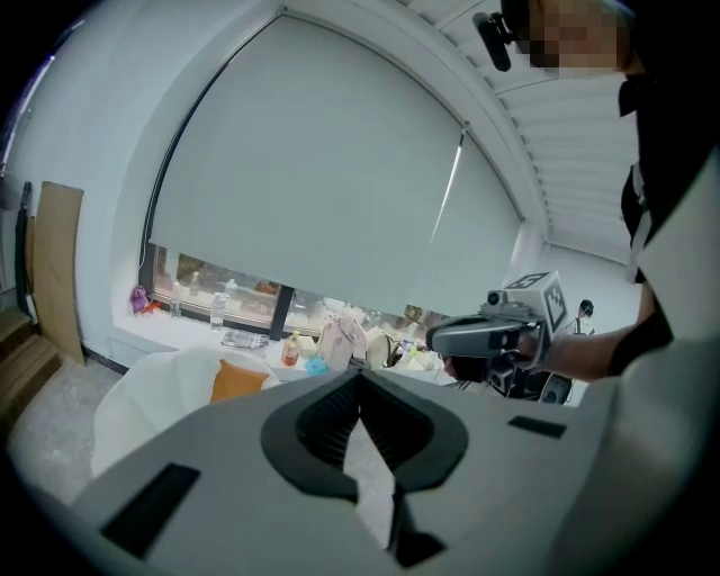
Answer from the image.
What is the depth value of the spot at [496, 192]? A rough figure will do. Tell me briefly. Looks like 1447 millimetres.
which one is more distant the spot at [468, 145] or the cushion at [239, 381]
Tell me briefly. That would be the spot at [468, 145].
